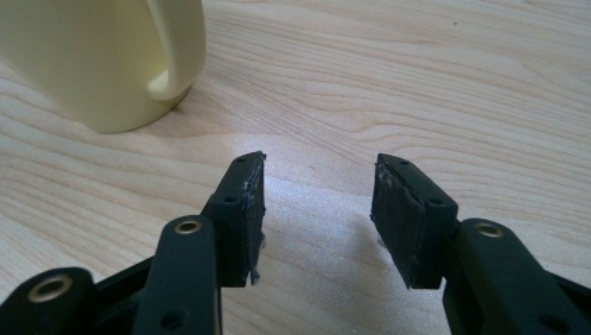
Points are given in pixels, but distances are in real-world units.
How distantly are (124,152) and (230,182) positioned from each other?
0.085m

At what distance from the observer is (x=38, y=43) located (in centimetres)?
9.8

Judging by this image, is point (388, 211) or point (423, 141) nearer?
point (388, 211)

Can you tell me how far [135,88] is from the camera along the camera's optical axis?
5.01 inches

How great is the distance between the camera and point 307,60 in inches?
6.62

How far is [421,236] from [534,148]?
0.324ft

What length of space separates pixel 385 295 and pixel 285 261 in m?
0.037

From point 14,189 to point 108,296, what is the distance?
11.3 cm

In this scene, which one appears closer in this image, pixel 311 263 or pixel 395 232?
pixel 395 232

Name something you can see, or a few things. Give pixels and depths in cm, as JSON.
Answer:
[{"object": "mug", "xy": [105, 59], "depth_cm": 11.1}]

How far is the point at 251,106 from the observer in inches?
5.99

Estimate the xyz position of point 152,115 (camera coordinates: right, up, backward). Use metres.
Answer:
(-0.068, 0.025, -0.144)

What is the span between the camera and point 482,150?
13.3cm

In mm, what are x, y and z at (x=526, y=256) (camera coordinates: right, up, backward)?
(46, -18, -59)

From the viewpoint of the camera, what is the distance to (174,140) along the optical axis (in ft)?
0.470

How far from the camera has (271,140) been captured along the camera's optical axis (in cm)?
14.1

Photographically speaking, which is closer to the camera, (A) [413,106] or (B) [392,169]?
(B) [392,169]

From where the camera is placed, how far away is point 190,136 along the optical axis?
14.4cm
